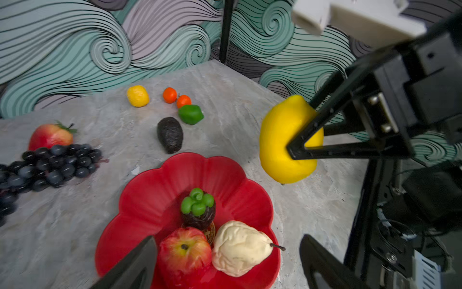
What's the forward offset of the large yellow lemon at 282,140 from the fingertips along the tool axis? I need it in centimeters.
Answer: Around 7.9 cm
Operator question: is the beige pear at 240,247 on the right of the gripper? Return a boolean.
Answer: True
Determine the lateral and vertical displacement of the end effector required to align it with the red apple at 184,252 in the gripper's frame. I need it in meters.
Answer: Left by 0.051 m and down by 0.109 m
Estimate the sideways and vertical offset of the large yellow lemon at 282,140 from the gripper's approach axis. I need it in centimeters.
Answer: Right by 5.4 cm and up by 2.5 cm
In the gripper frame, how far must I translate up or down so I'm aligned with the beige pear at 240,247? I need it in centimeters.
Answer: Down by 11.5 cm
